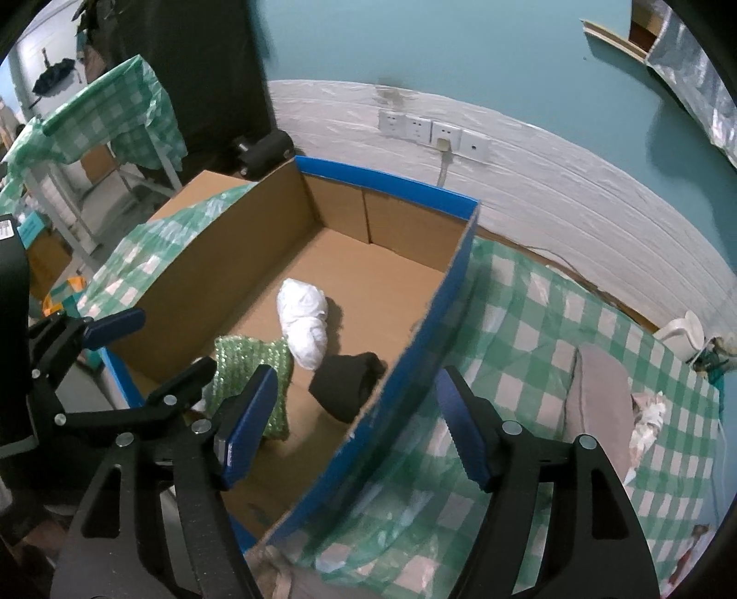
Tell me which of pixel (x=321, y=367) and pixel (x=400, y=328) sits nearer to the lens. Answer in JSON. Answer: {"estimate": "pixel (x=321, y=367)"}
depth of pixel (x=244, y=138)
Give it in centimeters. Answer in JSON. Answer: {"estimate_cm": 90}
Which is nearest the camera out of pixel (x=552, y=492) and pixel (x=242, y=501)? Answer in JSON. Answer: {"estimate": "pixel (x=242, y=501)"}
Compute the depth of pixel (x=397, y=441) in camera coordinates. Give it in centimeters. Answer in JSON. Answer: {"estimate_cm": 22}
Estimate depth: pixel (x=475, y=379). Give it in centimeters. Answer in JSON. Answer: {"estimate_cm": 25}
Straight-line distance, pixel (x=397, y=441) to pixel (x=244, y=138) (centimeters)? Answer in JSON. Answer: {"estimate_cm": 110}
